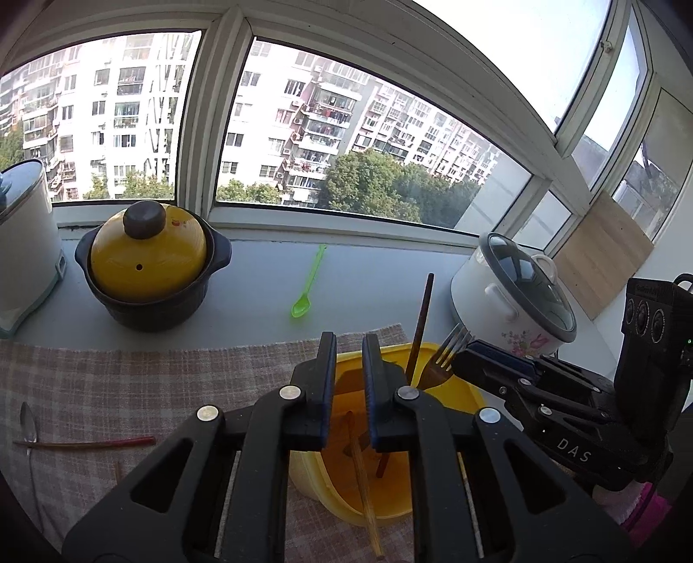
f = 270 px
Of the spot at column 254, row 129 and the spot at column 221, row 222, the one farther from the camera is the spot at column 221, row 222.
Between the spot at column 557, row 143 and the spot at column 376, row 131, the one closer to the camera is the spot at column 376, row 131.
When the spot at column 395, row 235 and the spot at column 436, row 103 are compared by distance to the camera, the closer is the spot at column 436, row 103.
The scene depth at the spot at column 421, row 230 is 650 mm.
distance from the spot at column 557, row 143 to the spot at column 421, row 230 is roughly 567 mm
A string stretched from the spot at column 395, row 235 to the spot at column 436, row 103 would measure 301 mm.
Between the spot at column 376, row 131 and the spot at column 221, row 222, the distance is 308 mm.
